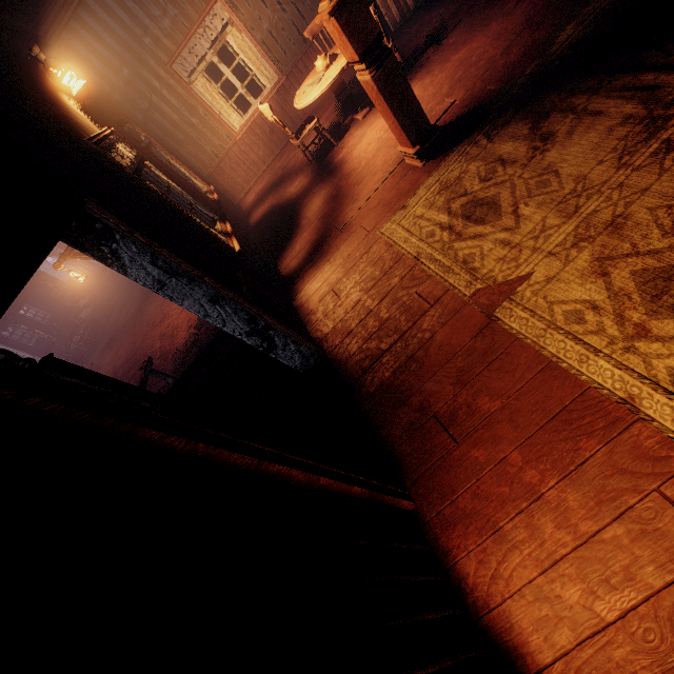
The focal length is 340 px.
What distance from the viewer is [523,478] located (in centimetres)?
185

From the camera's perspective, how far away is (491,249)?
104 inches

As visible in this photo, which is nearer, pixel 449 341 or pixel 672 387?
pixel 672 387

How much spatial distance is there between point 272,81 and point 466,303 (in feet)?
23.0

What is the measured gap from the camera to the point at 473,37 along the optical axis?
440cm

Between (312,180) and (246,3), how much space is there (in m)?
3.77

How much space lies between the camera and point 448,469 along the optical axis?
2.13 metres

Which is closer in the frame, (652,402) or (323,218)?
(652,402)

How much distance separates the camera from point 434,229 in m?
3.17

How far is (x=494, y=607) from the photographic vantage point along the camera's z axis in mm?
1682

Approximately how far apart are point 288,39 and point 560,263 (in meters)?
7.48

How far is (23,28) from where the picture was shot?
478cm

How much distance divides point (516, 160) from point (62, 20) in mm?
7472

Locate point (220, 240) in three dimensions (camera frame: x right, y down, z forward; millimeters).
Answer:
(-1320, -1093, 3822)

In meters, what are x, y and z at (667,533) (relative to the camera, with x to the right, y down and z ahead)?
(1.40, 0.83, 1.43)

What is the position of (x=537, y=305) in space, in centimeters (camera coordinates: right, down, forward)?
(132, -20, 221)

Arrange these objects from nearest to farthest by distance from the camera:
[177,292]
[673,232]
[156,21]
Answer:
[673,232] → [177,292] → [156,21]

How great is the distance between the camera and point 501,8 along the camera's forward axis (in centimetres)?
427

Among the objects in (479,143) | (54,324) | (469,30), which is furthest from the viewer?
(54,324)

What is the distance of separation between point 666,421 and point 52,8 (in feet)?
29.7

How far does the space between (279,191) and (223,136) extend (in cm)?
210

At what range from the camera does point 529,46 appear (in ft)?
11.7

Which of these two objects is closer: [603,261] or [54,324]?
[603,261]
